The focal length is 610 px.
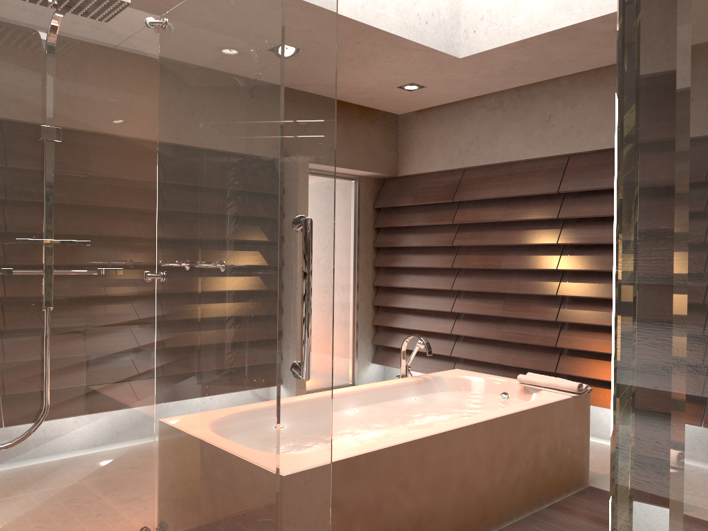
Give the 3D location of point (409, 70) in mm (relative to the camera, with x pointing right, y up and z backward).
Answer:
(383, 1340, -4221)

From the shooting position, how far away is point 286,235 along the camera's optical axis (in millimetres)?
1544

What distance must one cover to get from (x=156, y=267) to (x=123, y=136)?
315mm

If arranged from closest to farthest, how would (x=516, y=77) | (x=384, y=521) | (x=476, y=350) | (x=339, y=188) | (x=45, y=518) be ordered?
(x=45, y=518) → (x=384, y=521) → (x=516, y=77) → (x=476, y=350) → (x=339, y=188)

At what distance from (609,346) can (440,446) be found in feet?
7.44

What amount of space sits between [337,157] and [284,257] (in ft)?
12.8

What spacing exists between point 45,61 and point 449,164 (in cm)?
428

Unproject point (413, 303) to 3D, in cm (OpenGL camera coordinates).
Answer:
(54, -35, -559)

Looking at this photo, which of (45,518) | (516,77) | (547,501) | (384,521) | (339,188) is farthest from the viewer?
(339,188)

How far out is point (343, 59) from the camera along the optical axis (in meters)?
3.99

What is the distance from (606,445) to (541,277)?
4.23 ft

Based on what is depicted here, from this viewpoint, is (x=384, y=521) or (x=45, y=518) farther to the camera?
(x=384, y=521)

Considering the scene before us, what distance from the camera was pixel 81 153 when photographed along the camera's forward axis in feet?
4.61

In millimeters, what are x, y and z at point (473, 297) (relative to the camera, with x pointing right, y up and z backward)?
(1007, -270, -5146)

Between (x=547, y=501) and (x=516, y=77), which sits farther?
(x=516, y=77)

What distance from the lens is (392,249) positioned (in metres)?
5.89

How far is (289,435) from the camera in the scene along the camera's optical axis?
1.55 metres

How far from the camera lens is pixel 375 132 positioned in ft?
18.5

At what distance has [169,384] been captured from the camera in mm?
1466

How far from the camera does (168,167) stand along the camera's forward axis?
146 cm

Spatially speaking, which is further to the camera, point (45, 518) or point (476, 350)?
point (476, 350)

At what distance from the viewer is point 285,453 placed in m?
1.55

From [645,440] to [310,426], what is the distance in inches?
56.9
